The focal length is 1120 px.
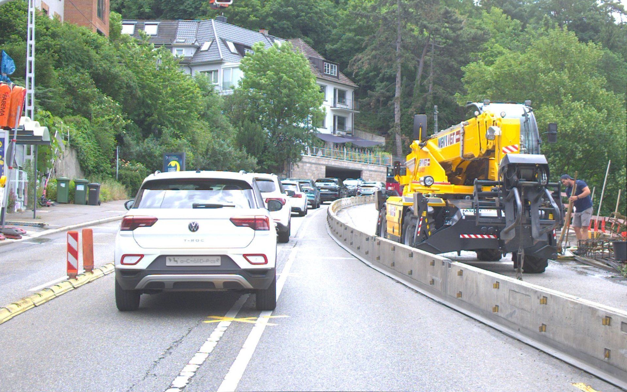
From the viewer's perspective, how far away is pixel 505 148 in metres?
17.6

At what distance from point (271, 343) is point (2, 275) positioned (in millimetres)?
8116

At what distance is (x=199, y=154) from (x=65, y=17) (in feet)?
35.1

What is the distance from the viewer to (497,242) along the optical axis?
18146 millimetres

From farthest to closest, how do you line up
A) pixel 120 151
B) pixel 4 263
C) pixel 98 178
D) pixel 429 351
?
pixel 120 151 → pixel 98 178 → pixel 4 263 → pixel 429 351

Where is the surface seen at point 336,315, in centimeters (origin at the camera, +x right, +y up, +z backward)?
(28, -134, -1222)

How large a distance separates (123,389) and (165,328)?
3.01 meters

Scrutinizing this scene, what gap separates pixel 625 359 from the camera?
8.30 metres

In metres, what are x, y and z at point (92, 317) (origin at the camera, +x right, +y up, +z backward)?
(-2.31, -1.31, -11.80)

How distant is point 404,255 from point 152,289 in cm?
674

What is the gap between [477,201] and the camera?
19.4 meters

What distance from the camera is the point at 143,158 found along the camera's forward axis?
63.8 metres

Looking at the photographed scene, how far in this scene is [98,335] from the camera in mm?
10543

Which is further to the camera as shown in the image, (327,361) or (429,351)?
(429,351)

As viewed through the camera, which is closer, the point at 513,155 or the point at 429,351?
the point at 429,351

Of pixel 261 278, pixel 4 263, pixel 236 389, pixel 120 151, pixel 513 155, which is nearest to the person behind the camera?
pixel 236 389

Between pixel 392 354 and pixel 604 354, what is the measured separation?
1.79 meters

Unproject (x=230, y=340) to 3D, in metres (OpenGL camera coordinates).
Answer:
(-0.74, -1.36, -10.31)

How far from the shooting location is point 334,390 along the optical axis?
8.06 m

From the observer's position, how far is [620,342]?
27.6 ft

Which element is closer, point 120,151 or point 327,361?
point 327,361

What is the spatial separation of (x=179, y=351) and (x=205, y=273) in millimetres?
1720

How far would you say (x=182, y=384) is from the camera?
27.0ft
